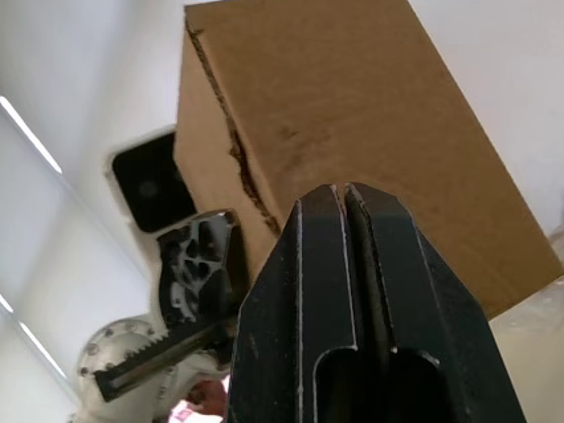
What depth does the camera see the box @ column 348, row 97 at? Measure in centimetres. A rough figure will do. Don't use digits.
Thirteen centimetres.

What depth does the camera see point column 315, row 163 at? Measure in centimetres. A rough figure will do. Don't use digits.
Twelve centimetres.

What depth does the camera see point column 254, row 122 at? Measure in centimetres. A rough figure will do. Don't use digits.
Twelve centimetres.

What depth does the camera see point column 240, row 263 at? Measure in centimetres. A rough figure will do. Don't use digits.
Sixteen centimetres.

What depth does the camera see point column 335, row 243 at? Measure in centimetres. A rough figure will do. Don't use digits.
Seven centimetres.

What depth does the camera see point column 250, row 19 at? Measure in centimetres. A rough figure will do. Don't use digits.
Thirteen centimetres.

